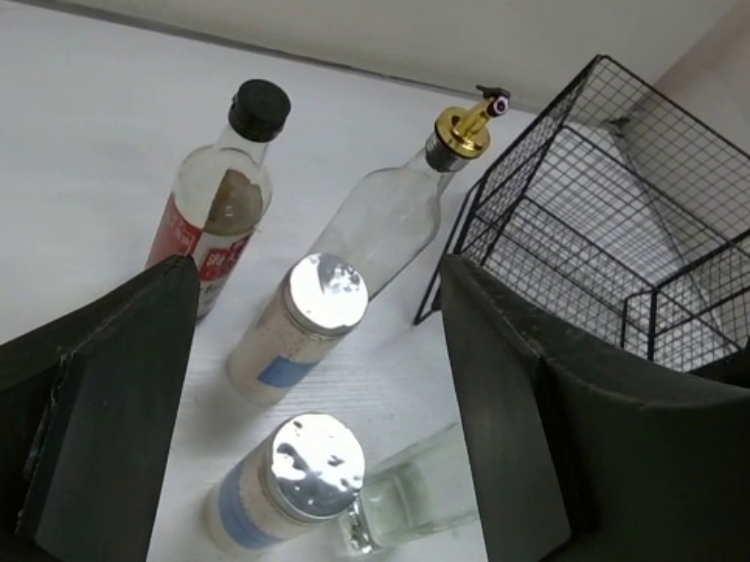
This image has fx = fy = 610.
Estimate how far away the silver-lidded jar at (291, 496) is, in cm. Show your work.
Physical size ~ 5.5 cm
Endpoints: (251, 453), (317, 523)
Size in the image = sqrt((317 - 251)**2 + (523 - 453)**2) = 96 px
Depth = focal length * physical size / size in the image = 610 * 5.5 / 96 = 34.9 cm
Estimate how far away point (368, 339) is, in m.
0.57
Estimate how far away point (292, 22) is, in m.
0.75
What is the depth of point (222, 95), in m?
0.67
